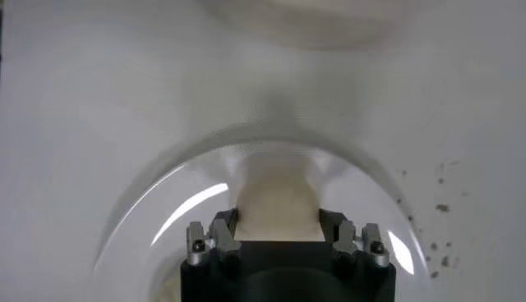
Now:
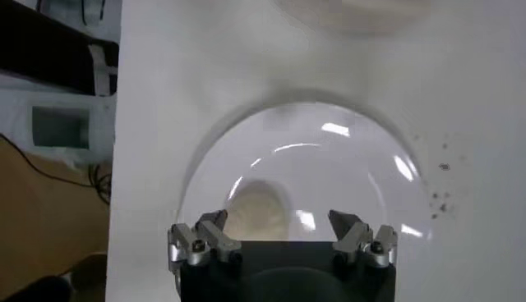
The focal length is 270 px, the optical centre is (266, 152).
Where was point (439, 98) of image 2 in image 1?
[429, 125]
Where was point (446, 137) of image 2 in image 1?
[441, 172]
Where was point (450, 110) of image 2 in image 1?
[444, 138]
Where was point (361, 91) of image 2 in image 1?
[332, 122]
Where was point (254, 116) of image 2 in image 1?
[194, 165]
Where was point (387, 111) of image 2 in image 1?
[366, 144]
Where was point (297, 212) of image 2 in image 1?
hidden
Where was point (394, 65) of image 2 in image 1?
[370, 87]
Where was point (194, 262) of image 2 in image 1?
on the gripper
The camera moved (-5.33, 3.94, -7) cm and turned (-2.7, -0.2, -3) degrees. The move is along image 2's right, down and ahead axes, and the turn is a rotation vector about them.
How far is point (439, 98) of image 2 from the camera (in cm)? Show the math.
Same point in image 1: (429, 125)
Lens distortion: small
With the camera's turn undone = (429, 125) rotated by (2.7, 0.2, 3) degrees = (433, 121)
Disparity in y = 121 - 98 = 23 px
Pixels from centre = 121 - 152 = -31 px
Depth = (focal length × move down - pixels from centre × move ahead) / disparity = (270 × 3.94 - (-31) × (-7)) / 23 = (1063.8 - 217) / 23 = 846.8 / 23 = 36.8 cm
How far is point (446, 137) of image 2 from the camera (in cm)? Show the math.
Same point in image 1: (441, 172)
Lens distortion: small
With the camera's turn undone = (441, 172) rotated by (2.7, 0.2, 3) degrees = (441, 168)
Disparity in y = 168 - 137 = 31 px
Pixels from centre = 168 - 152 = 16 px
Depth = (focal length × move down - pixels from centre × move ahead) / disparity = (270 × 3.94 - 16 × (-7)) / 31 = (1063.8 - (-112)) / 31 = 1175.8 / 31 = 37.9 cm
